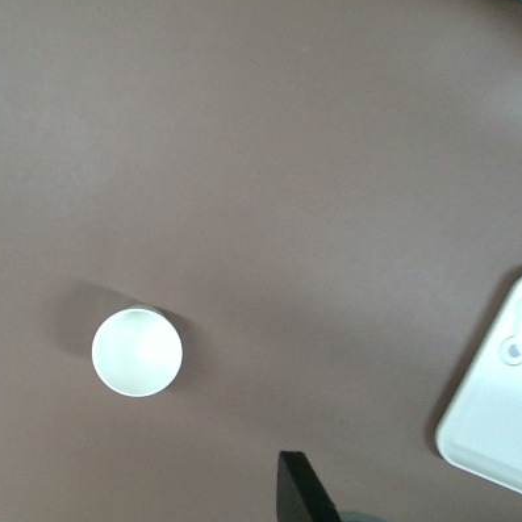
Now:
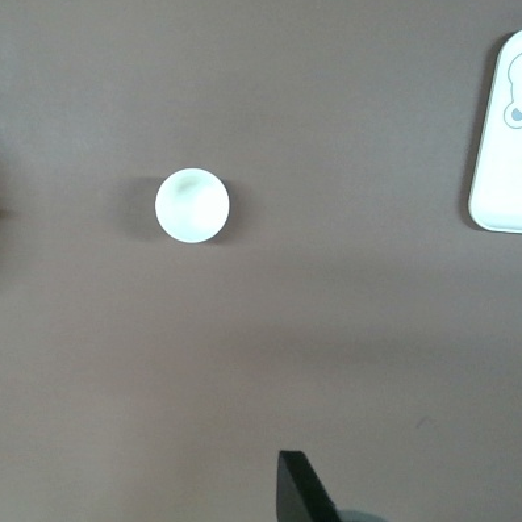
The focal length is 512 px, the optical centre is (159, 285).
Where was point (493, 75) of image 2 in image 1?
[503, 302]
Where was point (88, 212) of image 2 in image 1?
[18, 301]
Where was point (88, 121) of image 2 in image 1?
[51, 199]
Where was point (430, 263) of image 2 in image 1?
[378, 476]
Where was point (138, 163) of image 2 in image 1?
[94, 266]
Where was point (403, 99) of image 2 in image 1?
[404, 294]
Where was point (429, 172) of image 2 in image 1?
[407, 380]
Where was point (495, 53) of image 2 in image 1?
[511, 279]
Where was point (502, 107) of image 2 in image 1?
[502, 338]
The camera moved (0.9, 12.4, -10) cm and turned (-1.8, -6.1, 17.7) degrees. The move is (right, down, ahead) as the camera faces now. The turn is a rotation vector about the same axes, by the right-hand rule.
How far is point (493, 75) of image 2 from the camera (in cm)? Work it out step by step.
Match in image 1: (503, 302)
Lens distortion: small
Without the rotation = (503, 302) rotated by (1.8, 6.1, -17.7) degrees = (574, 164)
Shift in y = 164 - 75 = 89 px
Pixels from centre = 164 - 285 = -121 px
Depth = (focal length · move down - pixels from centre · move ahead) / shift = (512 · 12.4 - (-121) · (-10)) / 89 = (6348.8 - 1210) / 89 = 5138.8 / 89 = 57.7 cm
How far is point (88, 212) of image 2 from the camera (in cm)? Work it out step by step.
Match in image 1: (18, 301)
Lens distortion: small
Without the rotation = (18, 301) rotated by (1.8, 6.1, -17.7) degrees = (83, 318)
Shift in y = 318 - 212 = 106 px
Pixels from centre = 318 - 285 = 33 px
Depth = (focal length · move down - pixels from centre · move ahead) / shift = (512 · 12.4 - 33 · (-10)) / 106 = (6348.8 - (-330)) / 106 = 6678.8 / 106 = 63.0 cm
